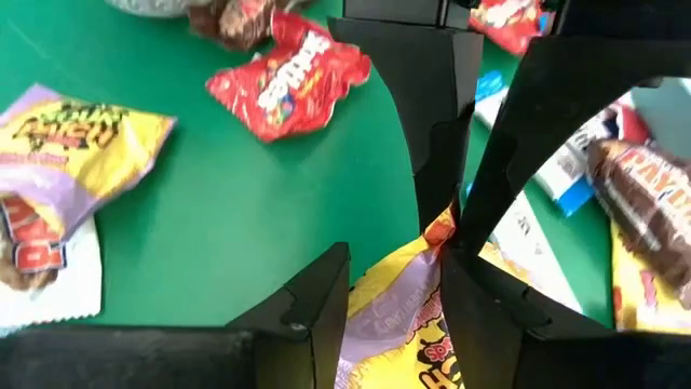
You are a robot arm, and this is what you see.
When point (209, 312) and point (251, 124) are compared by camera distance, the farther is point (251, 124).
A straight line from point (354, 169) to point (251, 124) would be 6.1 cm long.
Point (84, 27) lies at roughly 20.3 cm from the camera.
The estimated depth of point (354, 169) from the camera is 19.5 cm.
